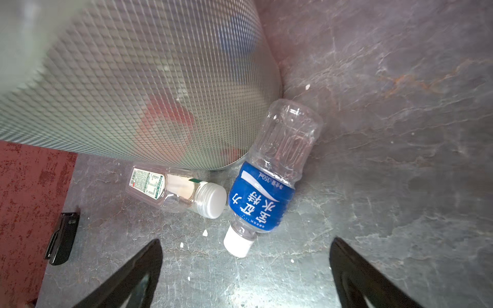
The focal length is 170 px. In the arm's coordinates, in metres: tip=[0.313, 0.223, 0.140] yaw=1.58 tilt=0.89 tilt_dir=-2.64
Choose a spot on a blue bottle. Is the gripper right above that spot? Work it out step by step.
Blue bottle: pixel (262, 203)
Spot straight below the gripper: (297, 225)
Error right in the image ≈ -0.016 m
Error up in the image ≈ 0.023 m
Image right, in the arm's axes = (cos(yaw), sin(yaw)) = (cos(1.58), sin(1.58)) = (-0.009, 1.000)
Image up, in the arm's axes = (-sin(yaw), cos(yaw)) = (-1.000, -0.009)
Move = error right × image right + error up × image up = -0.016 × (-0.009, 1.000) + 0.023 × (-1.000, -0.009) = (-0.023, -0.016) m
Goal = tip + move = (0.313, 0.223) + (-0.023, -0.016) = (0.290, 0.207) m
Length of the move = √((-0.023)² + (-0.016)²) = 0.028 m
Lined up (within 0.02 m)? 0.028 ≥ 0.02, so no
